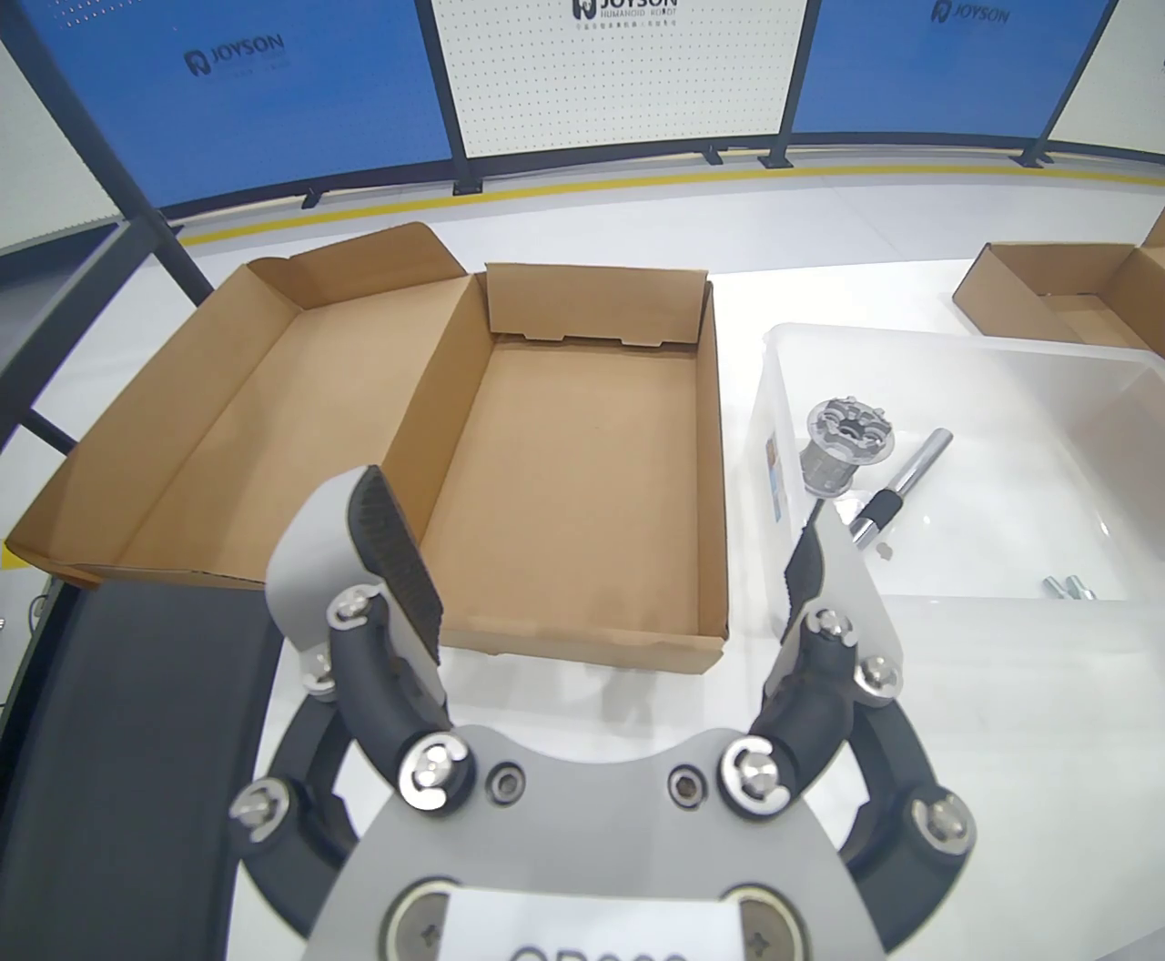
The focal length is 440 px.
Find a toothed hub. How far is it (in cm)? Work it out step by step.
Pixel: (846, 440)
Endpoints: (812, 410), (859, 467)
Span in the image = √((859 - 812)² + (467 - 410)²) = 74 px
Physical span ≈ 5.0 cm
Depth = focal length × physical span / span in the image = 440 × 5.0 / 74 = 29.7 cm
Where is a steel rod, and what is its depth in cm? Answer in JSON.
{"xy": [906, 481], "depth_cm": 31.9}
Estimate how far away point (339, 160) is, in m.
1.487
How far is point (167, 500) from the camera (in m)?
0.328
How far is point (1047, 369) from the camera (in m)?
0.299
